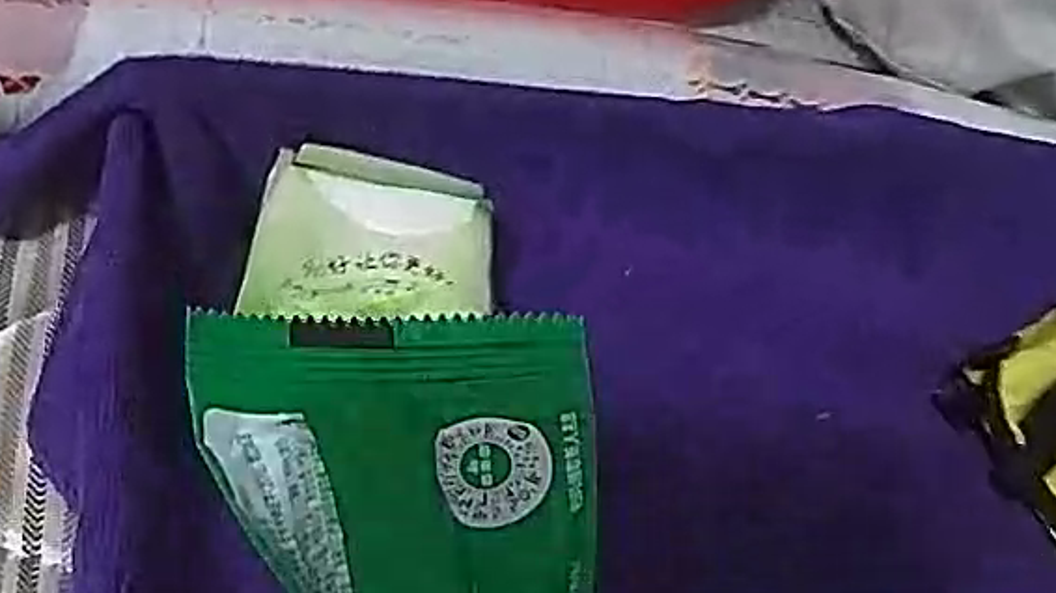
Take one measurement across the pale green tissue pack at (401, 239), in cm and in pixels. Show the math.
Physical size ≈ 5.4 cm
Endpoints: (255, 228), (493, 247)
Size in the image = √((493 - 255)² + (247 - 228)²) = 239 px
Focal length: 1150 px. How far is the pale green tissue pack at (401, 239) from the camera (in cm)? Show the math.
Depth = focal length · physical size / size in the image = 1150 · 5.4 / 239 = 26.0 cm
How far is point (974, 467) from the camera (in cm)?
29.2
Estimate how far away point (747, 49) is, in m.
0.335
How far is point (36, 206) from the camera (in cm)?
25.4
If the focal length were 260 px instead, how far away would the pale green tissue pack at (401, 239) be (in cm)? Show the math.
Depth = focal length · physical size / size in the image = 260 · 5.4 / 239 = 5.9 cm
